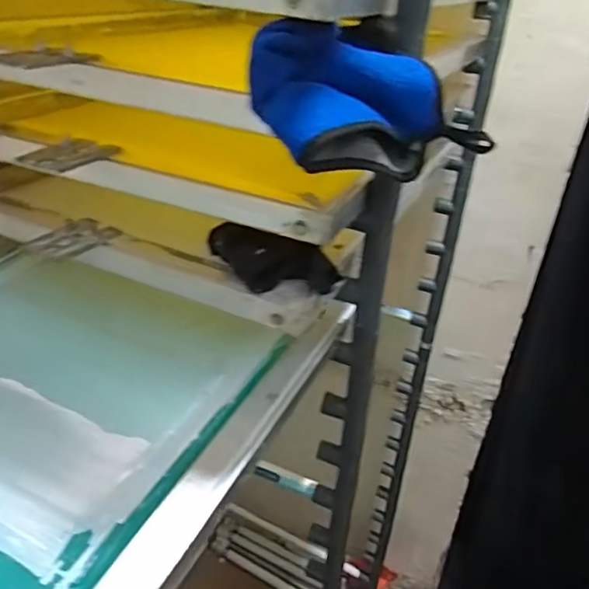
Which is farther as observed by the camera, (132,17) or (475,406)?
(475,406)

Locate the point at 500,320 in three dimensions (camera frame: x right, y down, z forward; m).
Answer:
(0.429, 0.054, 1.159)

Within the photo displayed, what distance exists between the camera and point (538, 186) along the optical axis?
3.326ft

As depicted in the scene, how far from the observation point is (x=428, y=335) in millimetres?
1124

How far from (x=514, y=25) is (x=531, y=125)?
0.546ft

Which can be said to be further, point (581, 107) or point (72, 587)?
point (581, 107)

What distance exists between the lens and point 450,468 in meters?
1.402

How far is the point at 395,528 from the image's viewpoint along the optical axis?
1.512 metres

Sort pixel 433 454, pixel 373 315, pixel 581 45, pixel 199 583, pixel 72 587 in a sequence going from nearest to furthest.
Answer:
pixel 72 587
pixel 373 315
pixel 581 45
pixel 433 454
pixel 199 583

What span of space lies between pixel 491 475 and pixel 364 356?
1099 millimetres

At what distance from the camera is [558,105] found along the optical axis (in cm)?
94.4

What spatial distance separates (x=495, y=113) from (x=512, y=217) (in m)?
0.196

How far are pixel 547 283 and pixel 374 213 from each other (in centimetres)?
77.6

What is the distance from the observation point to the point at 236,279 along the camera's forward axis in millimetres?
476

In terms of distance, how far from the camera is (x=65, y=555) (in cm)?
39.2

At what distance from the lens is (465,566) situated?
154.8 cm

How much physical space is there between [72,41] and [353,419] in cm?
56.6

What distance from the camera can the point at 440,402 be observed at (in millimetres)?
1305

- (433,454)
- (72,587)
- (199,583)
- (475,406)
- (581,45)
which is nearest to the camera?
(72,587)

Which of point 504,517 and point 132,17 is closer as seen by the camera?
point 132,17

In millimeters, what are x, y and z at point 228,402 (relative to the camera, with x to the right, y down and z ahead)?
(-61, 100, 516)

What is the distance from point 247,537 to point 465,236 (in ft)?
3.807

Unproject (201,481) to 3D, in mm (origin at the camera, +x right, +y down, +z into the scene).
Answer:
(-69, 140, 417)
